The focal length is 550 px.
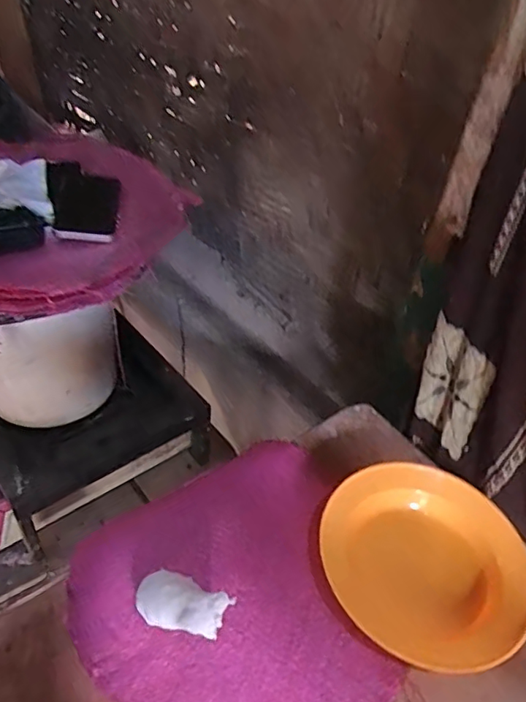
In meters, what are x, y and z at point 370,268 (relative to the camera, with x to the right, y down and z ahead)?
(0.172, -0.130, 0.899)

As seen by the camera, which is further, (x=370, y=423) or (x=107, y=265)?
(x=370, y=423)

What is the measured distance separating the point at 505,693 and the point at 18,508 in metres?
0.573

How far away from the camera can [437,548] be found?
594 mm

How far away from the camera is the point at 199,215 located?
3.637 feet

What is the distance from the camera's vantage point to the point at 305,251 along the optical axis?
1.022m

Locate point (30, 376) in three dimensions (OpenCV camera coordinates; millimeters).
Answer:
(-291, 33, 677)

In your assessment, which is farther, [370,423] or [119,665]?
[370,423]

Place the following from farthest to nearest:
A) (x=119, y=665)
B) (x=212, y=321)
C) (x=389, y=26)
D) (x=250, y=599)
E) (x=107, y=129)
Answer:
(x=107, y=129) → (x=212, y=321) → (x=389, y=26) → (x=250, y=599) → (x=119, y=665)

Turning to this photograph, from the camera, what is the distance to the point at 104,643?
1.625ft

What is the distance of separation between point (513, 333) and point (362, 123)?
0.397 metres

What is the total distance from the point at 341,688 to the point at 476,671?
0.126 meters

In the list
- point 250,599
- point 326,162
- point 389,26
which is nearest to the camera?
point 250,599

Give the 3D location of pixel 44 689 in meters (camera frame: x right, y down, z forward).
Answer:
(-0.191, 0.295, 0.456)

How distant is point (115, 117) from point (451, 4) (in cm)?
98.3

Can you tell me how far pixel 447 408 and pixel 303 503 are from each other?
206mm

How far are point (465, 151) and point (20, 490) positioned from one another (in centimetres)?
64.7

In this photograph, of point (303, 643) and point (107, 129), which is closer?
point (303, 643)

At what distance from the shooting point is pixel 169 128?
125.4 centimetres

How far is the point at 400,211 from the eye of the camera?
810mm

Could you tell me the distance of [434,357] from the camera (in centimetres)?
63.4

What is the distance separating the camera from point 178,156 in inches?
47.61

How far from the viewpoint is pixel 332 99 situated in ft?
2.718
